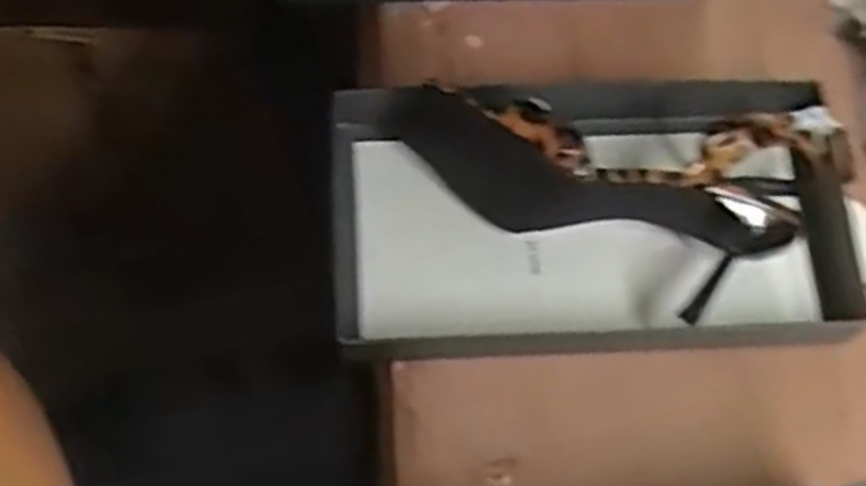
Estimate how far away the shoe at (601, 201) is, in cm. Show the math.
Edges: (336, 228), (859, 210)
Real span across the line of sight ≈ 30.7 cm
Span in pixels = √((859 − 336)² + (228 − 210)²) = 523 px
Focal length ≈ 1010 px
Depth = focal length × real span / span in pixels = 1010 × 30.7 / 523 = 59.3 cm
